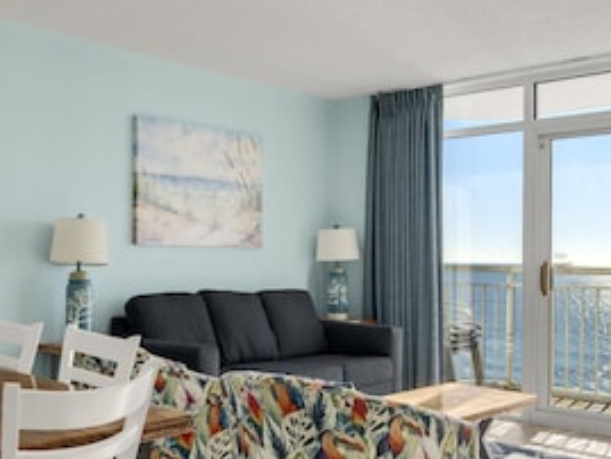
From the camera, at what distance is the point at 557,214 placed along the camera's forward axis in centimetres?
573

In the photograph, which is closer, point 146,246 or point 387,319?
point 146,246

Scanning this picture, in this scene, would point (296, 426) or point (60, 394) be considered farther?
point (296, 426)

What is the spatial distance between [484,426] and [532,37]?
8.52 ft

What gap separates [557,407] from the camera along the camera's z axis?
5715mm

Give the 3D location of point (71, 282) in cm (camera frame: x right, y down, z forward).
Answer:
(-132, 30, 419)

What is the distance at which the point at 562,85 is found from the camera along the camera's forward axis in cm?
577

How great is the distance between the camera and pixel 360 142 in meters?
6.52

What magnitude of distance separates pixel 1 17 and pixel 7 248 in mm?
1284

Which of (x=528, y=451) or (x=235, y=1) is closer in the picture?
(x=235, y=1)

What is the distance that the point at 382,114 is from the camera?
6335mm

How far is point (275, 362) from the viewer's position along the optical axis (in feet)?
16.5

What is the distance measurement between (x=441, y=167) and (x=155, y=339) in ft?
8.88

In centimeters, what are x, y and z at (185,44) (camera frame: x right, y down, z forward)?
(-76, -115, 479)

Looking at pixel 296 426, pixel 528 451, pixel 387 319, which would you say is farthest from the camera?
pixel 387 319

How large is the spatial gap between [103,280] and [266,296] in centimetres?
132

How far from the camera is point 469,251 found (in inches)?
240

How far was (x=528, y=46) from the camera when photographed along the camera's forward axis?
508 centimetres

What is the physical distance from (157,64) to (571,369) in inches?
139

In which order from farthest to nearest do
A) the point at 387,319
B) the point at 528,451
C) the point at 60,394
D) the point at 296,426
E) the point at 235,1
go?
the point at 387,319 → the point at 528,451 → the point at 235,1 → the point at 296,426 → the point at 60,394

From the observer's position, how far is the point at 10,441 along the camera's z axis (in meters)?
1.39

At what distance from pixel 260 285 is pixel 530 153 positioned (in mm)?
2113

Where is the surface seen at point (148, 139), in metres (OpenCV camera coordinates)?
(-1.04, -0.59, 5.01)
